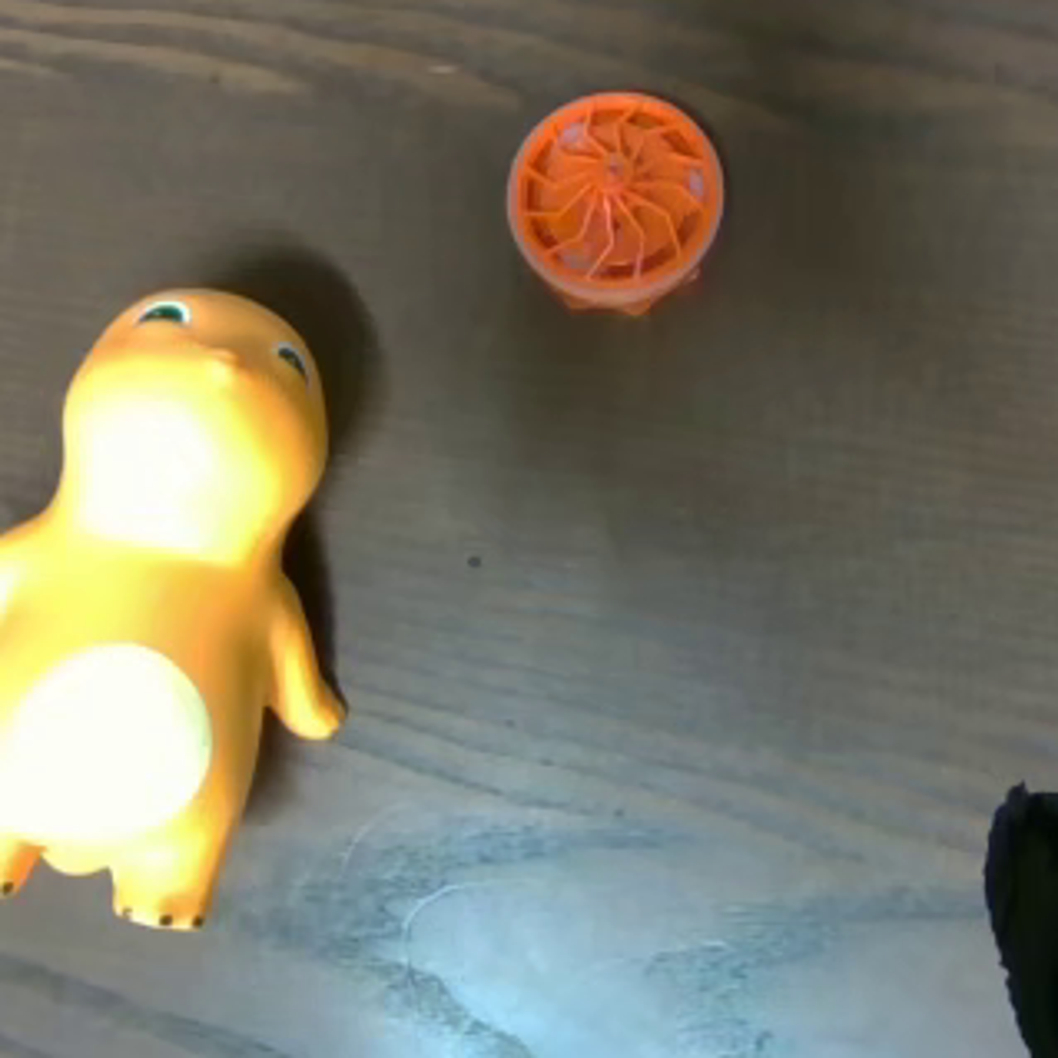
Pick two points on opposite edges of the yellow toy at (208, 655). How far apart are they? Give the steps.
True span ≈ 8.7 cm
Edge pixels: (21, 525), (323, 735)
Span in the image = √((323 − 21)² + (735 − 525)²) = 368 px
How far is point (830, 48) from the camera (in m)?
0.277
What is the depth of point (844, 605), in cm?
26.1
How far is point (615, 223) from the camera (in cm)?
25.6
